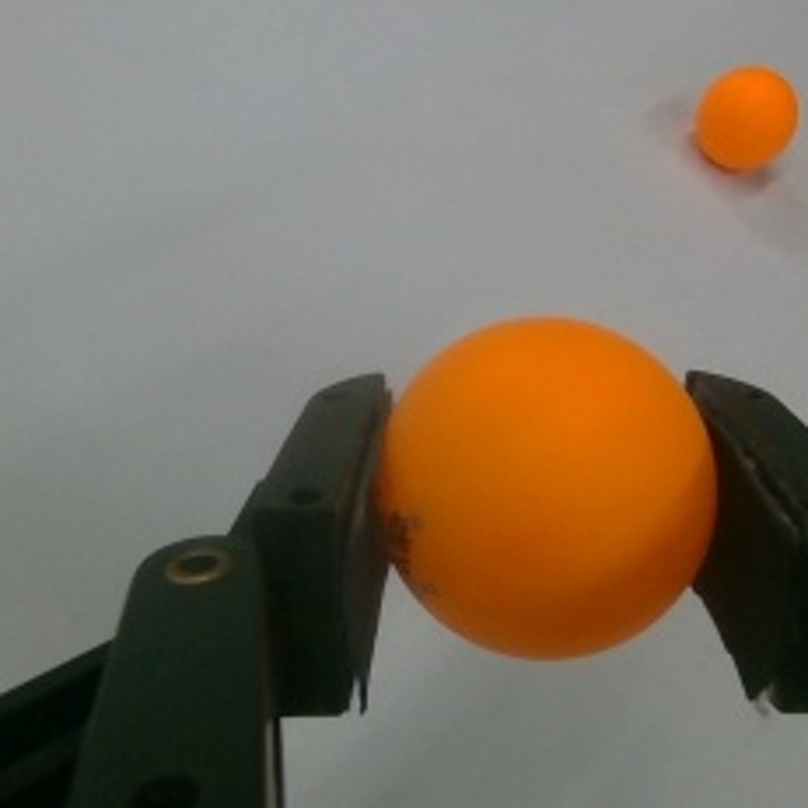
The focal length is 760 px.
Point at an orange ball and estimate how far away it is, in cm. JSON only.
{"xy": [746, 106], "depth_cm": 29.6}
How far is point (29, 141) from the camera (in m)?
0.242
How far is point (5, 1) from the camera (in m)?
0.272
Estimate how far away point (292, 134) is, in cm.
27.2
